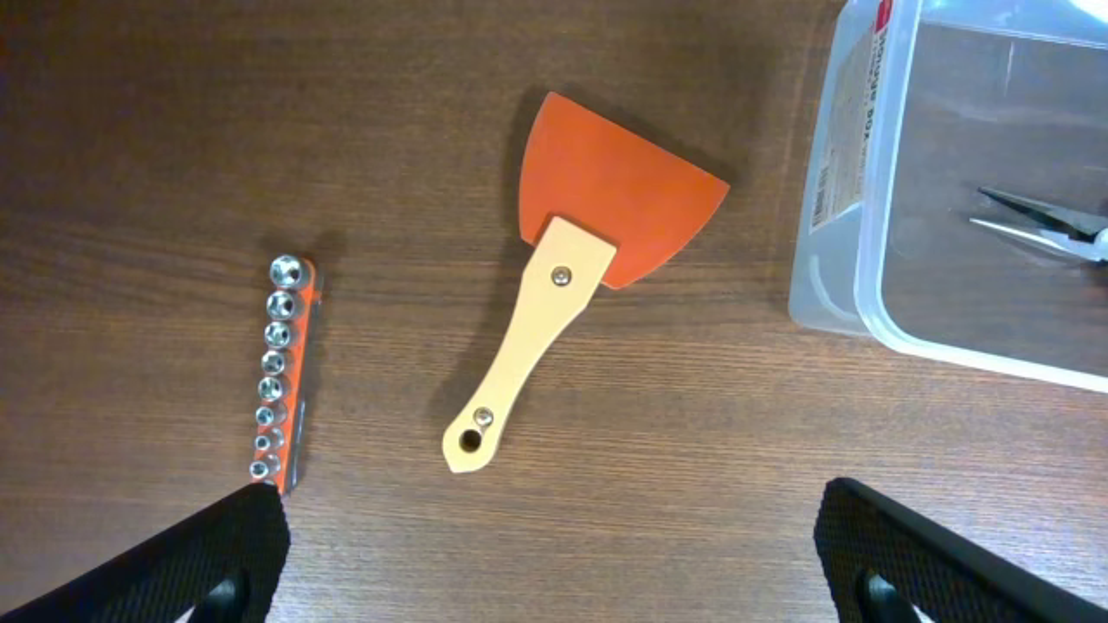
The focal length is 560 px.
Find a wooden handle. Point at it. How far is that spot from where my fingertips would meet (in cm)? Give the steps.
Where the fingertips would meet: pixel (550, 511), depth ≈ 9.5 cm
Wooden handle: pixel (580, 260), depth ≈ 26.4 cm
Ahead = object depth - fingertip depth = 26.4 - 9.5 = 16.9 cm
Right of the fingertips ≈ 1.3 cm
Down from the fingertips ≈ -5.8 cm
Total distance = sqrt(ahead^2 + right^2 + down^2) = sqrt(16.9^2 + 1.3^2 + (-5.8)^2) = 17.9 cm
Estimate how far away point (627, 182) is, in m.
0.27
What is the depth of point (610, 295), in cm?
27.8
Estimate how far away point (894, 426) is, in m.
0.27
